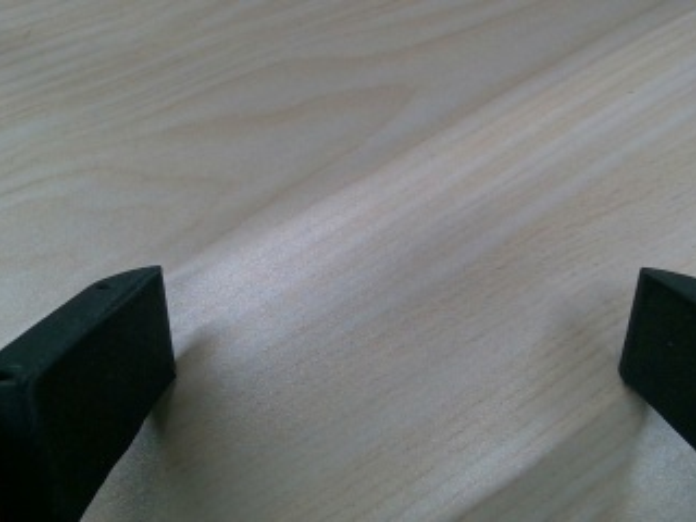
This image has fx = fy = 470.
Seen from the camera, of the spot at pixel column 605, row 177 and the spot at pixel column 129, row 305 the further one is the spot at pixel column 605, row 177.
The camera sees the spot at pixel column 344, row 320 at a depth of 0.143 m.
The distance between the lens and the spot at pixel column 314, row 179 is 0.167 m.
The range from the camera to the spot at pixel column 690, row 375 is 0.082 m.
